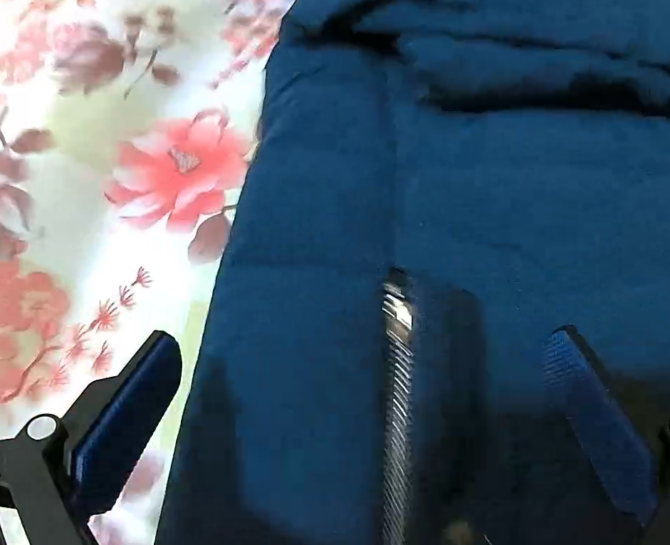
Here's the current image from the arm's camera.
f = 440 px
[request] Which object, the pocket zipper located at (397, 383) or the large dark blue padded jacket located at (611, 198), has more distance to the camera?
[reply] large dark blue padded jacket
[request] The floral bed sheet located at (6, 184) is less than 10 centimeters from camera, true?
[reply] no
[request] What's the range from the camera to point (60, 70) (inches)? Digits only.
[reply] 7.4
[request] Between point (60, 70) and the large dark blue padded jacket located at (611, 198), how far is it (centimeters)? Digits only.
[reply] 27.7
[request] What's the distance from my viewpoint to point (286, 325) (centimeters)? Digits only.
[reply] 13.1
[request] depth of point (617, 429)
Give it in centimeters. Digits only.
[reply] 7.0
